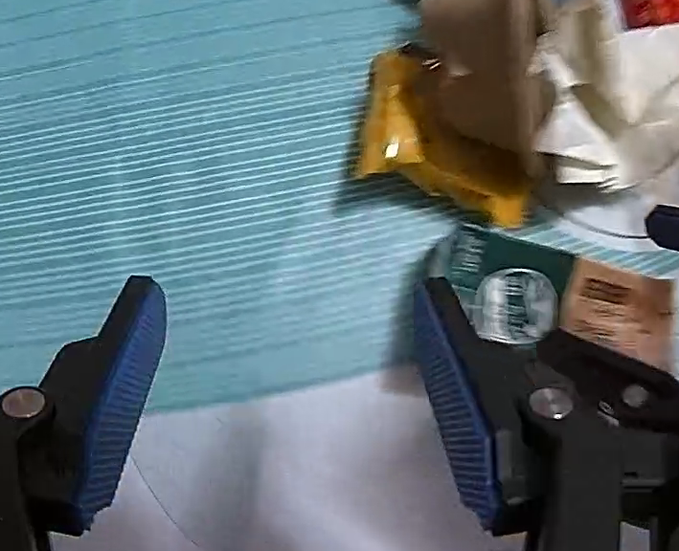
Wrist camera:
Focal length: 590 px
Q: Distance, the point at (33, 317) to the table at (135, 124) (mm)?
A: 102
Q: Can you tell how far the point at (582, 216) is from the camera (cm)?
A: 27.1
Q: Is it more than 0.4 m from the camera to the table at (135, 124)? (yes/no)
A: no
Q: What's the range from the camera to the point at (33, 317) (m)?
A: 0.237
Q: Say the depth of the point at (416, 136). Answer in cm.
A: 23.6
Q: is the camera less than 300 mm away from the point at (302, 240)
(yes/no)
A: yes
